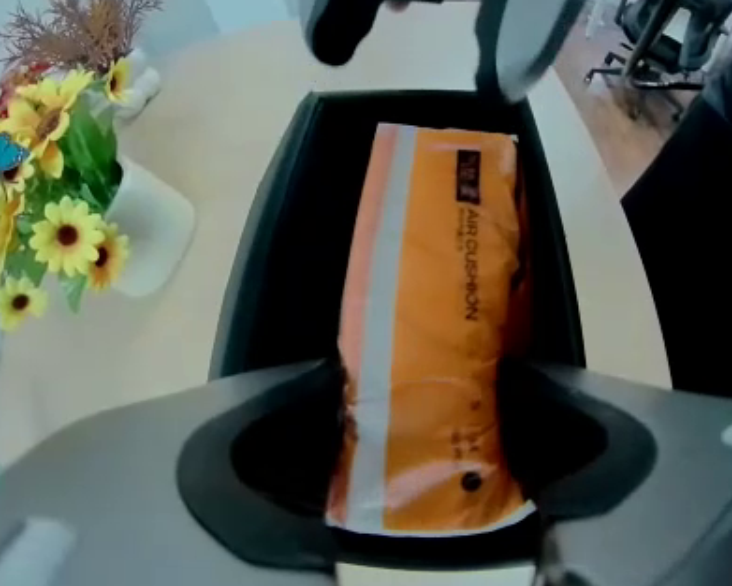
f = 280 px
Query: Is it pixel (646, 118) or the pack located at (431, 294) that's closer to the camera?
(A) the pack located at (431, 294)
(B) pixel (646, 118)
Result: (A) the pack located at (431, 294)
Query: Tell me the distance from the viewpoint to pixel (285, 212).
(A) 184 mm
(B) 56 mm
(C) 124 mm
(D) 83 mm
Result: (C) 124 mm
Query: Of the two, pixel (618, 135) and pixel (424, 452), which one is farther back?
(A) pixel (424, 452)
(B) pixel (618, 135)
Result: (B) pixel (618, 135)
